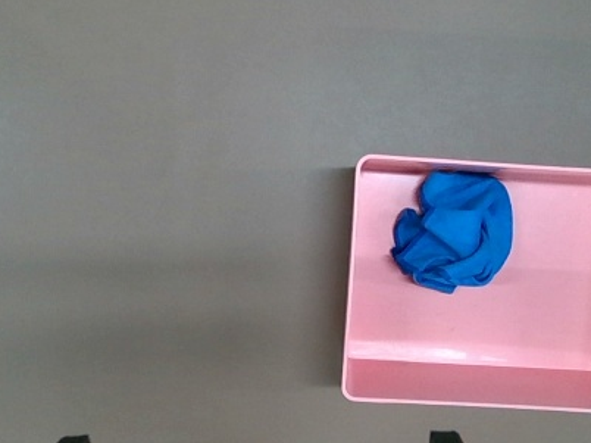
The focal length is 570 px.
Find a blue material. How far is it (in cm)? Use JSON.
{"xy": [453, 245], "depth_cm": 60.6}
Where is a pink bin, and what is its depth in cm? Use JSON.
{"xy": [568, 330], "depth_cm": 66.1}
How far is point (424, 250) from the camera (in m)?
0.616
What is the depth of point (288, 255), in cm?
65.2
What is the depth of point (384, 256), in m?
0.652
